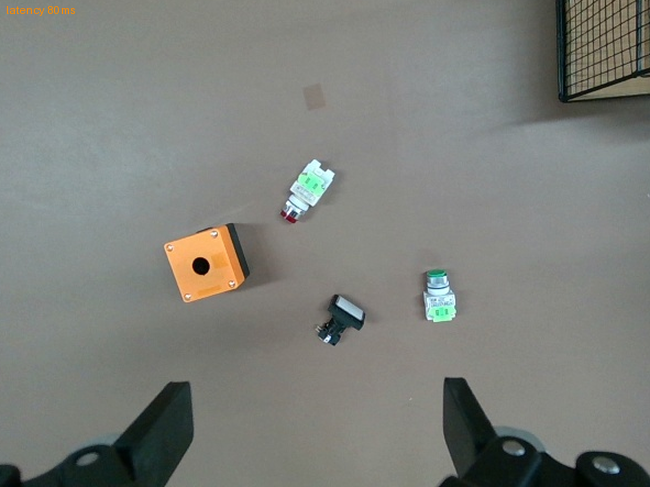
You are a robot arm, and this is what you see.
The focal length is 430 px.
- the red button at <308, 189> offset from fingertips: Left by 3.9 cm, up by 7.7 cm, forward by 37.7 cm
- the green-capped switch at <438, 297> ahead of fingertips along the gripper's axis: 37.9 cm
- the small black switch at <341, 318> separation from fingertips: 39.0 cm
